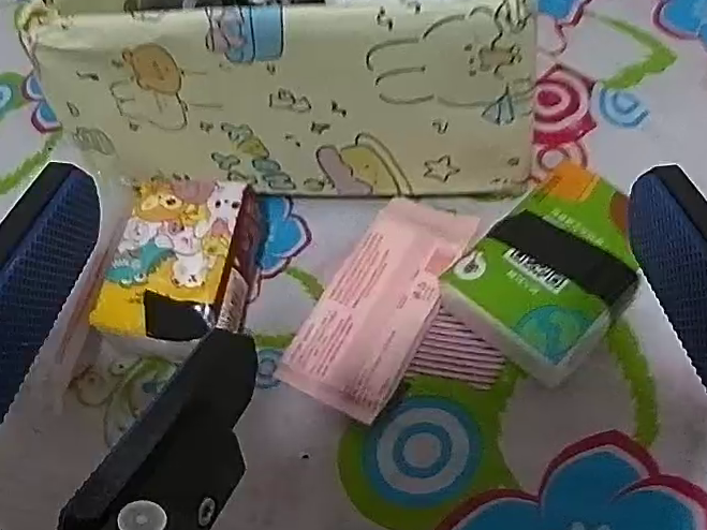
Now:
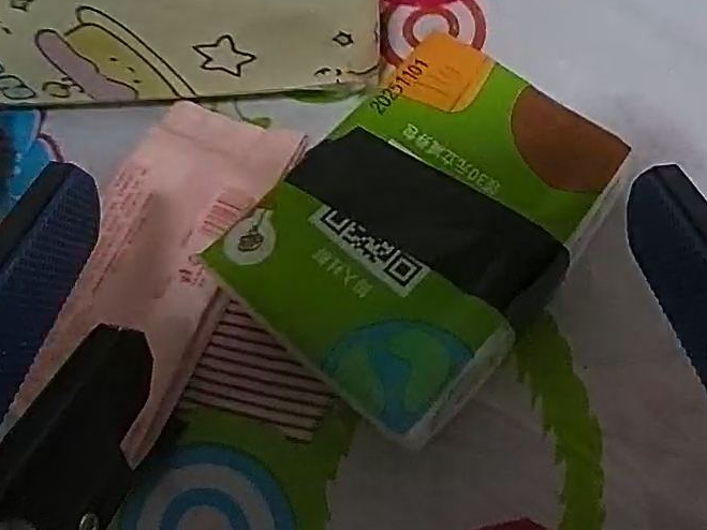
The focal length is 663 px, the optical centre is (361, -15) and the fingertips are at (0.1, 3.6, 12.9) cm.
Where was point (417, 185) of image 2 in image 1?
[560, 239]
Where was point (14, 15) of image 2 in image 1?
[309, 135]
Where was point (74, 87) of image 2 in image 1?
[329, 183]
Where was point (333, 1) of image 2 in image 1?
[513, 139]
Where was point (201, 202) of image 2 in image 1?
[423, 254]
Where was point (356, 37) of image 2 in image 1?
[521, 160]
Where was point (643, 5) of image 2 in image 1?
[684, 147]
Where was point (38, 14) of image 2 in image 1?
[327, 136]
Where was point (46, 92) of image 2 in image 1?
[305, 186]
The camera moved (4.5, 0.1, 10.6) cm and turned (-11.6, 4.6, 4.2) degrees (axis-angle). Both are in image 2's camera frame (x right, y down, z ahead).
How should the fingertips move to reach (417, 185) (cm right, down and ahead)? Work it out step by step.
Same point in image 1: (560, 239)
Lens distortion: too large to triangulate
Depth by eye ≈ 11.8 cm
Right of the camera = (x − centre x) × depth / focal length = (417 − 361) × 11.8 / 663 = 1.0 cm
Down from the camera = (y − centre y) × depth / focal length = (185 − (-15)) × 11.8 / 663 = 3.6 cm
Offset = (right, down, depth) − fingertips = (1.0, 3.6, 11.8) − (0.1, 3.6, 12.9) = (0.9, 0.0, -1.1) cm
Would closing now pinch that exact spot? yes
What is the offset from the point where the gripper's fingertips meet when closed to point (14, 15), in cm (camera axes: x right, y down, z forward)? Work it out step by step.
Same point in image 1: (309, 135)
Lens distortion: too large to triangulate
Depth by eye ≈ 14.0 cm
Right of the camera ≈ -8.1 cm
Down from the camera ≈ 0.7 cm
Offset = (right, down, depth) − fingertips = (-8.1, 0.7, 14.0) − (0.1, 3.6, 12.9) = (-8.2, -2.9, 1.1) cm
Would closing now pinch that exact spot? no
